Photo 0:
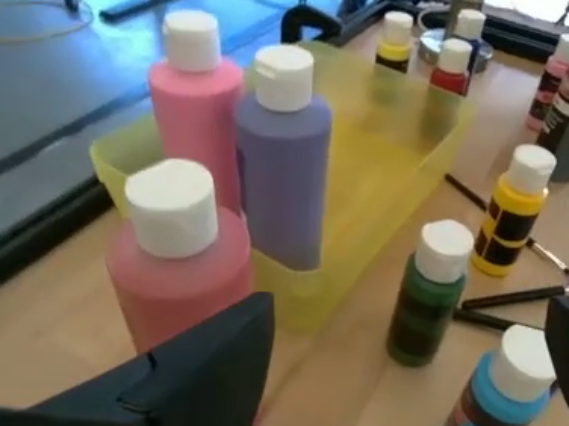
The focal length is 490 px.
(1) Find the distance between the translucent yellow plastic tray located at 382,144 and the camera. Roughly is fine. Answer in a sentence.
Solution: Seen from the camera, the translucent yellow plastic tray located at 382,144 lies at a depth of 47 cm.
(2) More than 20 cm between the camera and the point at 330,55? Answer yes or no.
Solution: Yes
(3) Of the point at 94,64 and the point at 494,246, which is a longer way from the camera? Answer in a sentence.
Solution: Comparing the point at 494,246 and the point at 94,64, the more distant object is the point at 94,64.
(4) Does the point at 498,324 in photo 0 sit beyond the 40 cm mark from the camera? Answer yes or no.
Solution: No
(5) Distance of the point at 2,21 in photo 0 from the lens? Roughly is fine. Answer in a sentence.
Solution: The depth of the point at 2,21 in photo 0 is 261 cm.
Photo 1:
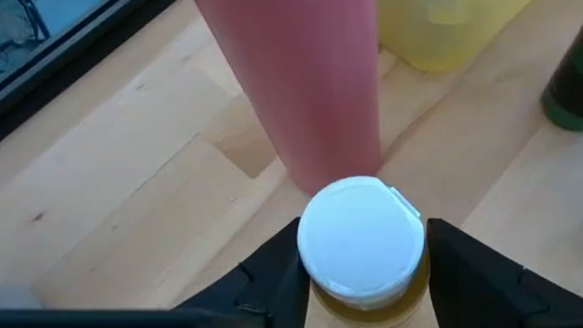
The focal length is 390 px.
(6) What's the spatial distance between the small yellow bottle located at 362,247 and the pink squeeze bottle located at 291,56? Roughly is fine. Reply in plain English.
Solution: Straight-line distance, the small yellow bottle located at 362,247 to the pink squeeze bottle located at 291,56: 6 cm.
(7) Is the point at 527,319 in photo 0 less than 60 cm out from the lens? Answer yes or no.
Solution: Yes
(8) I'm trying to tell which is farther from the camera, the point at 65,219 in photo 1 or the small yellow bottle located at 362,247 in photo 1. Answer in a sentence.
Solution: Of the point at 65,219 in photo 1 and the small yellow bottle located at 362,247 in photo 1, the one farther from the camera is the point at 65,219 in photo 1.
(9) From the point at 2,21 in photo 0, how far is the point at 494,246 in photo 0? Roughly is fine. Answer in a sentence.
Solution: The actual distance between the point at 2,21 in photo 0 and the point at 494,246 in photo 0 is close to 288 cm.
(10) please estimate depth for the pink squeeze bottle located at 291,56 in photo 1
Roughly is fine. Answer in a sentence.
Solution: Seen from the camera, the pink squeeze bottle located at 291,56 in photo 1 lies at a depth of 11 cm.
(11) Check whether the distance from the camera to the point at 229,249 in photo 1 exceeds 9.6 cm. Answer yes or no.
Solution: Yes
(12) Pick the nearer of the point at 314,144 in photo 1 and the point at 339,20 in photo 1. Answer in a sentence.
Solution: Depth-wise, of the point at 314,144 in photo 1 and the point at 339,20 in photo 1, the nearer is the point at 339,20 in photo 1.
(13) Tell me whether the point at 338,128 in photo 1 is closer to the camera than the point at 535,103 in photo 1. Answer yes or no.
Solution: Yes
